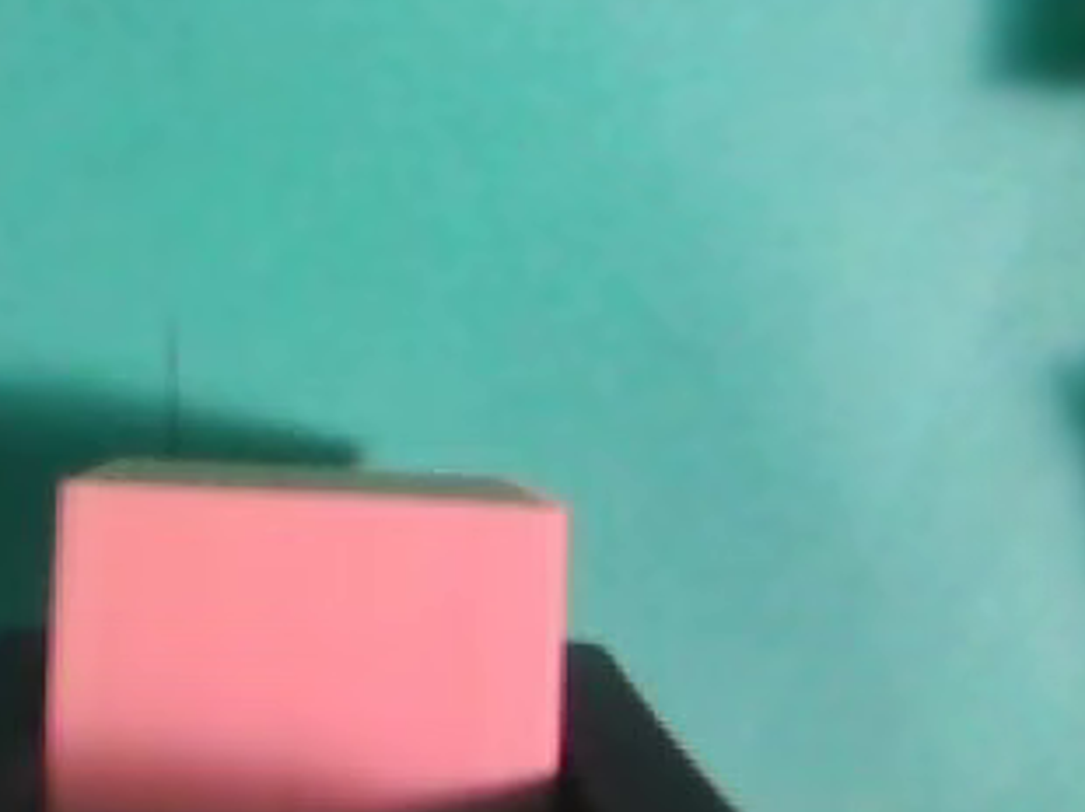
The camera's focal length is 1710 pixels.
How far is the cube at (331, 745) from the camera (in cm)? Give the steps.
True span ≈ 3.0 cm
Edges: (46, 731), (556, 756)
Span in the image = √((556 - 46)² + (756 - 731)²) = 511 px
Distance from the camera = focal length × true span / span in the image = 1710 × 3.0 / 511 = 10.0 cm
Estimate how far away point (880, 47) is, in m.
0.135
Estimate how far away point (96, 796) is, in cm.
10.0
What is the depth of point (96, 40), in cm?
14.3
